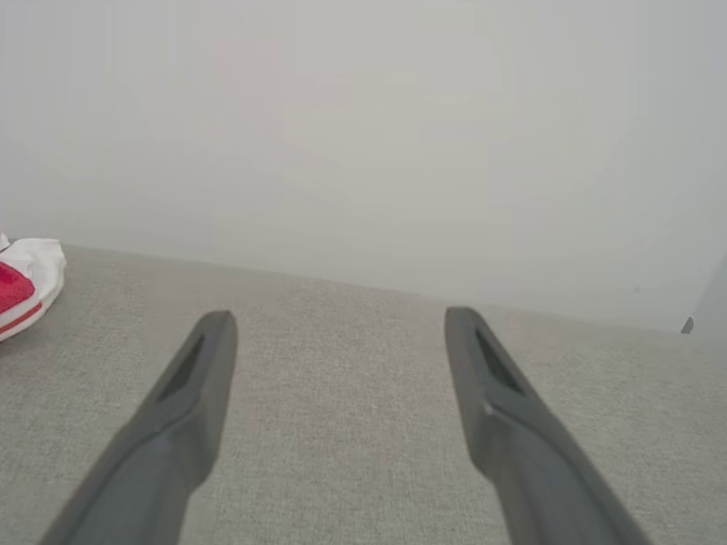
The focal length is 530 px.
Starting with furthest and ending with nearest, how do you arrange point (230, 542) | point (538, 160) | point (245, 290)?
1. point (538, 160)
2. point (245, 290)
3. point (230, 542)

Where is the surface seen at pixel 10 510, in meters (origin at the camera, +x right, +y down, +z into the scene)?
(-0.163, 0.110, 0.243)

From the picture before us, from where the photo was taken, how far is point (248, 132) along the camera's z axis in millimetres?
584

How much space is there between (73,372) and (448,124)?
1.500 feet

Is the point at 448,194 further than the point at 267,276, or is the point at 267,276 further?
the point at 448,194

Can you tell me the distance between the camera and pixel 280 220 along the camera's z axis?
642mm

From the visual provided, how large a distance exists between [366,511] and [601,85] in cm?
53.8

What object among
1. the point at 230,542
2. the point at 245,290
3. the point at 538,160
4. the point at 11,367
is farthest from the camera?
the point at 538,160

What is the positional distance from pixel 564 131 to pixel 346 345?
0.411 metres

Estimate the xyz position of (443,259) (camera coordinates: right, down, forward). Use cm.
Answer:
(10.4, -1.8, 69.5)

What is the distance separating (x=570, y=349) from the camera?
0.412m

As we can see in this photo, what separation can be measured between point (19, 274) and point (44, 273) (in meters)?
0.063

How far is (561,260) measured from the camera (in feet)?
2.350

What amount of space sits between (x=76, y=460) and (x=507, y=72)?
0.538 metres

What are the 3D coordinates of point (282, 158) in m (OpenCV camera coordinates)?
(-0.094, -0.132, 0.602)

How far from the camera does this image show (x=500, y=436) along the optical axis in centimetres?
7.7

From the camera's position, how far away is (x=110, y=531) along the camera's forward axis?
0.202 ft

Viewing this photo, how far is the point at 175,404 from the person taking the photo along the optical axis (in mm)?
79

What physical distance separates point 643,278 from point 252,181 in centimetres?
54.9

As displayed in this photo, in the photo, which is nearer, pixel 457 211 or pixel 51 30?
pixel 51 30

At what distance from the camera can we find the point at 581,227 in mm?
692

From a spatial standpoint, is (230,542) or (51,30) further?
(51,30)

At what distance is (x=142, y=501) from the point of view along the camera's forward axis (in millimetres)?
66
